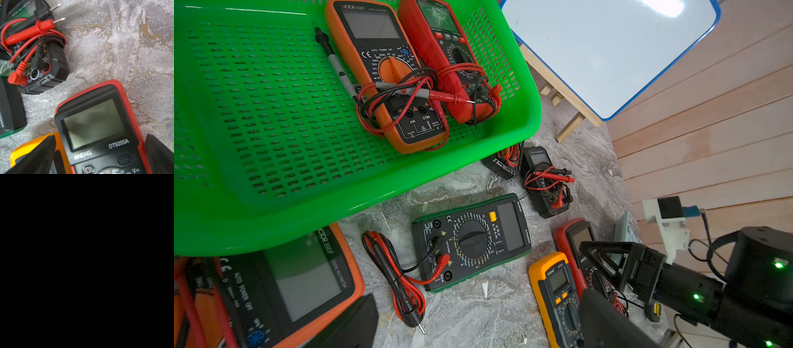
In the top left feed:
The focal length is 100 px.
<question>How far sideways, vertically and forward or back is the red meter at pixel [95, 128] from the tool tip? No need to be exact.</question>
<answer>1 cm to the left, 0 cm up and 1 cm forward</answer>
